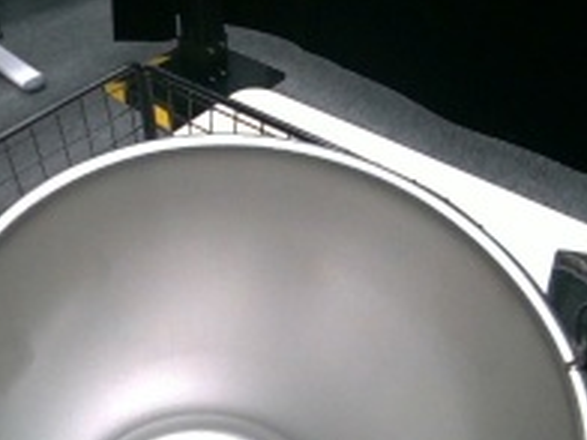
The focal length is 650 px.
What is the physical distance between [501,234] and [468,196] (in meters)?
0.04

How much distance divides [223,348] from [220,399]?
0.033 ft

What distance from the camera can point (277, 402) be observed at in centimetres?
12.0

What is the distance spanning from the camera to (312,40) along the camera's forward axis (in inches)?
62.02

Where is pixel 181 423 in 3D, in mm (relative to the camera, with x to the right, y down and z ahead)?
(-21, 38, 119)

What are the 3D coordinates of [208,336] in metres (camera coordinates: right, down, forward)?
(-0.016, 0.021, 0.118)

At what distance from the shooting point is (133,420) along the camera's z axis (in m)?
0.11

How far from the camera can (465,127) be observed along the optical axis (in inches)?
57.64

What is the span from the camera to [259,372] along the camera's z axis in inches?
4.72

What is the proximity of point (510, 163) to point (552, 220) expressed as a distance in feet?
3.35

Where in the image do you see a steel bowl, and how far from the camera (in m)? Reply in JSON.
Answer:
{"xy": [262, 381], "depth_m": 0.120}

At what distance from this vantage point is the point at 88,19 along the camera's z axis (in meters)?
2.04

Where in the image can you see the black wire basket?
(7, 181)

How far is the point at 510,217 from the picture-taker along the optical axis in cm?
45.9

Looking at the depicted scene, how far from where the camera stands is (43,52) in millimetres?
1884
